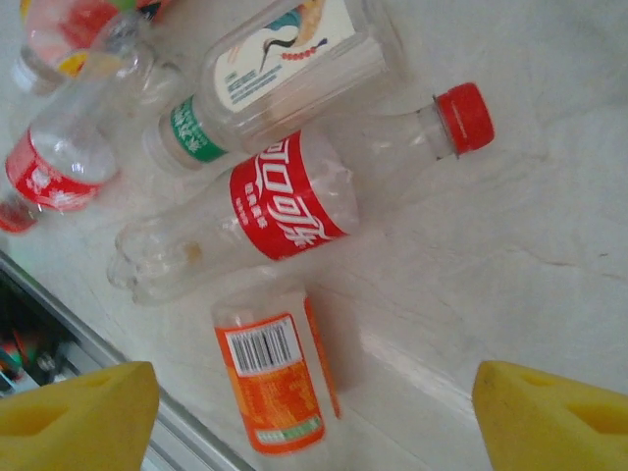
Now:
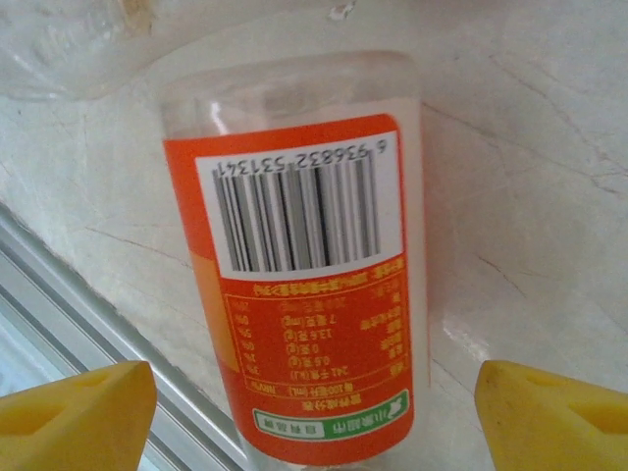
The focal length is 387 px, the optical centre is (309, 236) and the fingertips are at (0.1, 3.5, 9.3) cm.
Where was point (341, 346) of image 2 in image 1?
[284, 397]
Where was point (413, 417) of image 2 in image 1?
[326, 430]
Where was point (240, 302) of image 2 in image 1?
[246, 385]
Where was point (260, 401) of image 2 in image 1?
[257, 426]
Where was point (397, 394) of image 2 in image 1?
[313, 417]
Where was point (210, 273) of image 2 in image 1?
[234, 375]
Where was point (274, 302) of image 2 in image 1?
[257, 383]
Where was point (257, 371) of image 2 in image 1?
[255, 413]
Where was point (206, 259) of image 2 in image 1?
[232, 370]
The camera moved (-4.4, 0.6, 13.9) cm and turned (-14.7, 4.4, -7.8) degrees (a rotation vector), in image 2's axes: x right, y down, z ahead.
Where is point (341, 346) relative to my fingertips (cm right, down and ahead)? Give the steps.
In image 1: (284, 397)
Lens distortion: small
Without the rotation = (284, 397) rotated by (14.7, -4.4, 7.8) degrees = (243, 284)
Parallax in x = 243 - 341 = -98 px
Pixels from centre = 243 - 309 = -66 px
Depth = (focal length * move right - pixels from centre * move ahead) / parallax = (387 * (-4.4) - (-66) * 13.9) / (-98) = (-1702.8 - (-917.4)) / (-98) = -785.4 / (-98) = 8.0 cm
Right of the camera = (x - centre x) * depth / focal length = (341 - 309) * 8.0 / 387 = 0.7 cm
Down from the camera = (y - centre y) * depth / focal length = (346 - 236) * 8.0 / 387 = 2.3 cm
Offset = (right, down, depth) - fingertips = (0.7, 2.3, 8.0) - (0.1, 3.5, 9.3) = (0.6, -1.2, -1.3) cm
Would closing now pinch that exact spot? maybe
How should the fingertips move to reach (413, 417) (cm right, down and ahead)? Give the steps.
In image 1: (326, 430)
Lens distortion: small
Without the rotation = (326, 430) rotated by (14.7, -4.4, 7.8) degrees = (278, 317)
Parallax in x = 278 - 413 = -135 px
Pixels from centre = 278 - 309 = -31 px
Depth = (focal length * move right - pixels from centre * move ahead) / parallax = (387 * (-4.4) - (-31) * 13.9) / (-135) = (-1702.8 - (-430.9)) / (-135) = -1271.9 / (-135) = 9.4 cm
Right of the camera = (x - centre x) * depth / focal length = (413 - 309) * 9.4 / 387 = 2.5 cm
Down from the camera = (y - centre y) * depth / focal length = (417 - 236) * 9.4 / 387 = 4.4 cm
Offset = (right, down, depth) - fingertips = (2.5, 4.4, 9.4) - (0.1, 3.5, 9.3) = (2.4, 0.9, 0.1) cm
Would closing now pinch that exact spot? maybe
